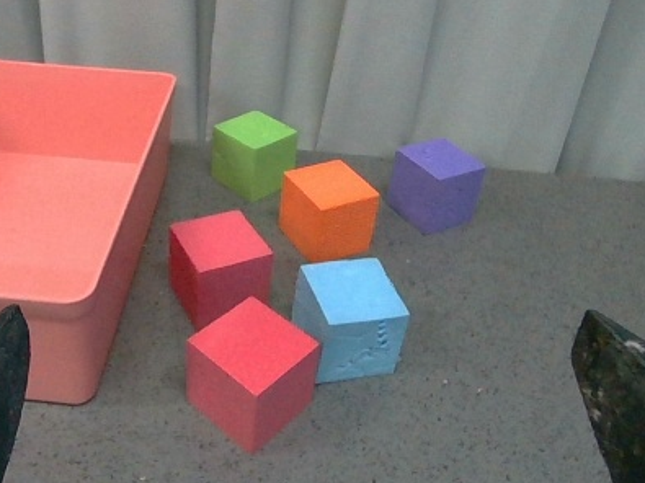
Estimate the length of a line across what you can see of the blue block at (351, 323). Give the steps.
Real size: about 8.1 cm
Opposite edges: (342, 259), (359, 375)
Size in the image = sqrt((359 - 342)^2 + (375 - 259)^2) = 117 px
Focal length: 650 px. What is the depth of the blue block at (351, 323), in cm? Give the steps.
Distance from the camera = focal length * real size / size in the image = 650 * 8.1 / 117 = 45.0 cm
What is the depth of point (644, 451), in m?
0.084
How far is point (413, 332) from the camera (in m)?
0.501
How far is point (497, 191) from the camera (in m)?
0.683
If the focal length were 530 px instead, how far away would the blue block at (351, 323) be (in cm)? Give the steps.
Distance from the camera = focal length * real size / size in the image = 530 * 8.1 / 117 = 36.7 cm
